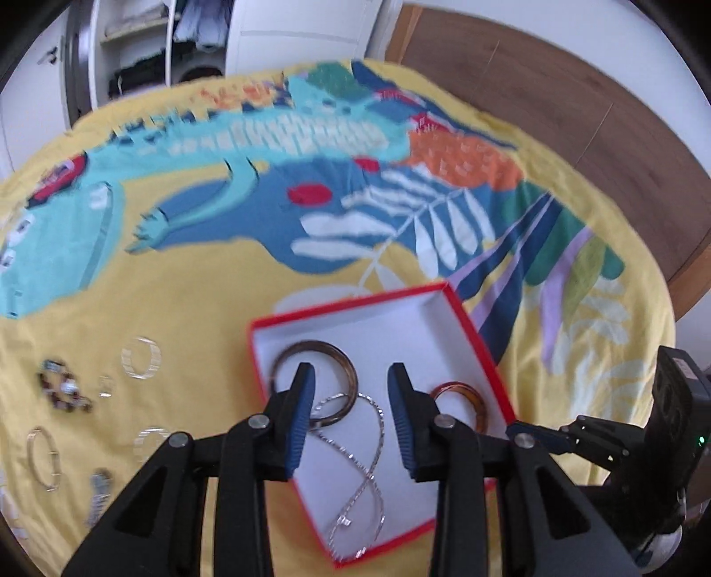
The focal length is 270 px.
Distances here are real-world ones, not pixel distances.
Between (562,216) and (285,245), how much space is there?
0.458m

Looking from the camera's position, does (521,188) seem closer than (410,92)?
Yes

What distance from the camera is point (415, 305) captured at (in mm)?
290

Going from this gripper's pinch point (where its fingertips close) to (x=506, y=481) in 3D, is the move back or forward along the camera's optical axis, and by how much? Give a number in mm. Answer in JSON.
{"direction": "back", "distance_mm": 72}

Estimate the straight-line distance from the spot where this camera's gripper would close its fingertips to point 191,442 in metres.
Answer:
0.082

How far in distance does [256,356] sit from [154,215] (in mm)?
257

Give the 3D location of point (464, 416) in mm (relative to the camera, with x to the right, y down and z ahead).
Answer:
(113, 118, 240)

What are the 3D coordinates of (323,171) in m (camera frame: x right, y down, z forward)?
(-0.045, -0.201, 0.393)

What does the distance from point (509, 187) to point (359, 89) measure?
52.9 centimetres

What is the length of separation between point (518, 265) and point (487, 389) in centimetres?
21.3

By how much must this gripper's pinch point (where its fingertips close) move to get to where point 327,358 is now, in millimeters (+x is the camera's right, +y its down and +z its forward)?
(-22, 18, 111)

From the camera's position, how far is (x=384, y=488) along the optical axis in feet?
0.621

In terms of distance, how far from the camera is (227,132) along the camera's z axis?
16.66 inches

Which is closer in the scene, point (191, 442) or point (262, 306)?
point (191, 442)

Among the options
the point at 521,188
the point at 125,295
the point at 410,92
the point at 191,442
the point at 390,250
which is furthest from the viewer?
the point at 410,92

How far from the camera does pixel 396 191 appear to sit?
40.5 centimetres

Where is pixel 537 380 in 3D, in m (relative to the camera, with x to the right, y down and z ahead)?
(0.222, 0.097, 0.262)

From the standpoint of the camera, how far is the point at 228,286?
25.2 centimetres

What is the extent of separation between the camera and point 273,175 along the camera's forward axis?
14.45 inches

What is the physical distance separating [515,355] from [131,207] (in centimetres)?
54.3

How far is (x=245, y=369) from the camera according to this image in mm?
218

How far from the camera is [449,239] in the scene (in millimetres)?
370

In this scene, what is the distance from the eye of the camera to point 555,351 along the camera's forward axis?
0.295 m

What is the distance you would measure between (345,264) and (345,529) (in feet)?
0.873

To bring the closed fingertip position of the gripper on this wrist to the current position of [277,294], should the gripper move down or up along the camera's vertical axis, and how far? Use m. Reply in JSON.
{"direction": "up", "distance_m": 0.040}

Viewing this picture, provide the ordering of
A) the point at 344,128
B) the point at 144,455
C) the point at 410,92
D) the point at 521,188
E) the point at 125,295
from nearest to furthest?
the point at 144,455 → the point at 125,295 → the point at 521,188 → the point at 344,128 → the point at 410,92
